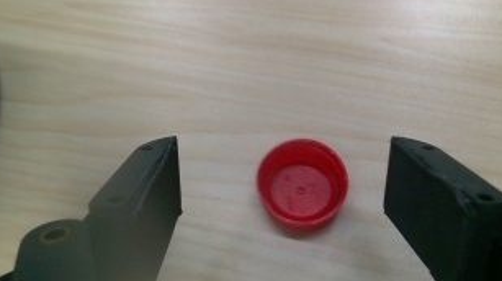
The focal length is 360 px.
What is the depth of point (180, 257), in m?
0.13
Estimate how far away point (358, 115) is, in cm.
15.3
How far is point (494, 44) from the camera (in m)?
0.16
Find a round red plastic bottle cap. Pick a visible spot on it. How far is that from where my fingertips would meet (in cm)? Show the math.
Where the fingertips would meet: at (280, 159), depth ≈ 11.2 cm
Round red plastic bottle cap: at (303, 183), depth ≈ 13.8 cm
Forward = object depth − fingertip depth = 13.8 − 11.2 = 2.6 cm
Right of the fingertips ≈ 1.1 cm
Down from the fingertips ≈ 1.1 cm
Total distance = √(forward² + right² + down²) = √(2.6² + 1.1² + 1.1²) = 3.0 cm
